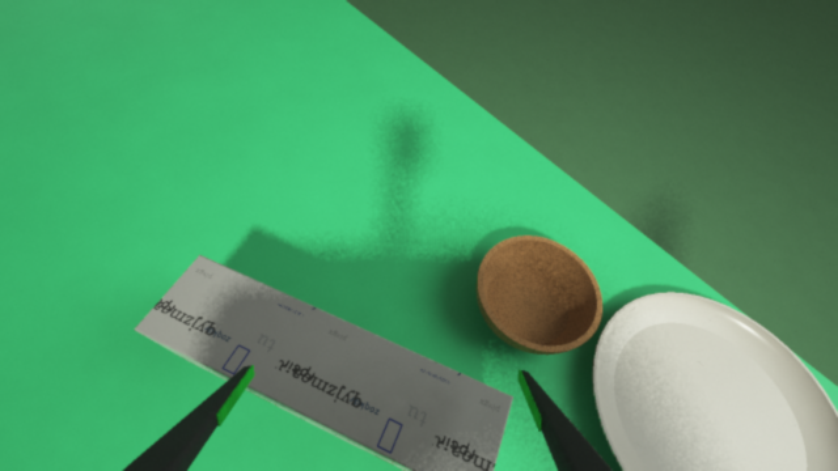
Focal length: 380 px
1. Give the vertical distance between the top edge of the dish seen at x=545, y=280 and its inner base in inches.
1.0
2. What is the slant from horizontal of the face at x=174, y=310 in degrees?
0
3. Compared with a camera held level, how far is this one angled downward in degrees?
57
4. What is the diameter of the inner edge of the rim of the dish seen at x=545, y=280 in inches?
2.9
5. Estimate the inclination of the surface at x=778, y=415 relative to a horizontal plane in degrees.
0
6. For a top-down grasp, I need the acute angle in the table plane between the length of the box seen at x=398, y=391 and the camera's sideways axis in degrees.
23
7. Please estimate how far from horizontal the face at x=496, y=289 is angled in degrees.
1
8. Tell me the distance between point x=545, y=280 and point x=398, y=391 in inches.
5.9
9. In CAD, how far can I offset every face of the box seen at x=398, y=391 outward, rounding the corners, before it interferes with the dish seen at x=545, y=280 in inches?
1.6
